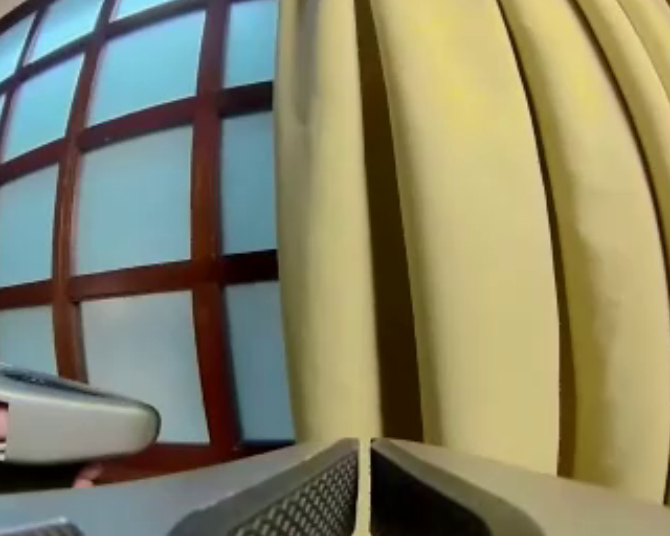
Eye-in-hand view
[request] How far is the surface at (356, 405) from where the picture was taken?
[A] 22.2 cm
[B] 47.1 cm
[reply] A
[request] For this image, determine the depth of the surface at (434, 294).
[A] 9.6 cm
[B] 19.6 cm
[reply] B
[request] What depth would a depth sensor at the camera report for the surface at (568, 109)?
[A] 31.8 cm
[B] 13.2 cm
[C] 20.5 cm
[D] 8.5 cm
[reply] C
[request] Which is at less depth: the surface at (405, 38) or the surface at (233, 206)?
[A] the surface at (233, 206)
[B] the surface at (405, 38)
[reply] B
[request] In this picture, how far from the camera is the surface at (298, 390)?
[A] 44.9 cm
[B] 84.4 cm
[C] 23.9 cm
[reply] C
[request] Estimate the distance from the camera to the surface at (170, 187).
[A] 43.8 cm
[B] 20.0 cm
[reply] A
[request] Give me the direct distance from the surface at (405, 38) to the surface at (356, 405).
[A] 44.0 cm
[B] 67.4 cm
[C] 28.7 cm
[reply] C
